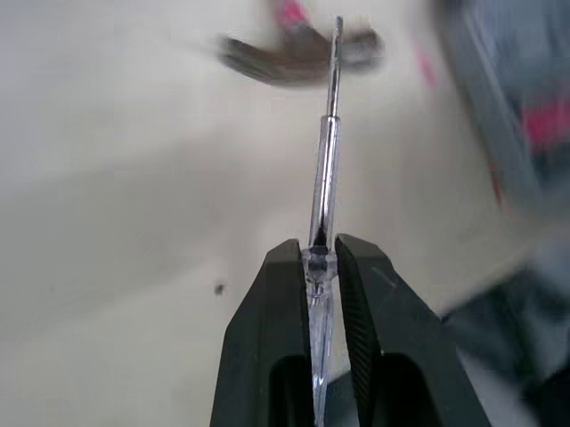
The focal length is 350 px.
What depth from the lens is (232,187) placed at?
5.90 inches

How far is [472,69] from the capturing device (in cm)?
18.3

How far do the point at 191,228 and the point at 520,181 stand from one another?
162mm

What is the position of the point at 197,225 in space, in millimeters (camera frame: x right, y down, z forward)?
(-39, 5, 144)

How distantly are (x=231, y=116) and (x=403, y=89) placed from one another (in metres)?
0.091

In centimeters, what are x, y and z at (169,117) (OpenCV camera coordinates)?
(-5.0, -3.9, 14.4)

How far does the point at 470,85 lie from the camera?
0.611ft

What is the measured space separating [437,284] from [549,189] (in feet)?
0.260

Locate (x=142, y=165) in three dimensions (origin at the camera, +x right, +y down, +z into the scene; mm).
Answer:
(-59, -19, 139)

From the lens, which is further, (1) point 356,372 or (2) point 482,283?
(2) point 482,283

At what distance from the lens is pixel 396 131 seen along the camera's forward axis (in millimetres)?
176

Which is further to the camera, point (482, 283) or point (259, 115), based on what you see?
point (482, 283)

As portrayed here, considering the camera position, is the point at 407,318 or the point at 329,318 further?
the point at 329,318

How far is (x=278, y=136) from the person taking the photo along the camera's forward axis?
15.8 cm

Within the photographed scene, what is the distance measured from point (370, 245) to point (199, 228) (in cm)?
8.0

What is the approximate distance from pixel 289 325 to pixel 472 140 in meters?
0.170

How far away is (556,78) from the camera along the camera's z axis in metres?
0.200

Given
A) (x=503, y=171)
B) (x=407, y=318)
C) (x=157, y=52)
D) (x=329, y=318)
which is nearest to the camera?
(x=407, y=318)

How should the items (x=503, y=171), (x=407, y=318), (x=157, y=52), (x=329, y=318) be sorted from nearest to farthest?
1. (x=407, y=318)
2. (x=329, y=318)
3. (x=157, y=52)
4. (x=503, y=171)

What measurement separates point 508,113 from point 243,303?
180 millimetres

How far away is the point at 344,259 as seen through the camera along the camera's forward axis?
8.7 centimetres

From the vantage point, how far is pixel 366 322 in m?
0.064

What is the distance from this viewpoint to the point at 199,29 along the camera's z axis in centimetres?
15.1
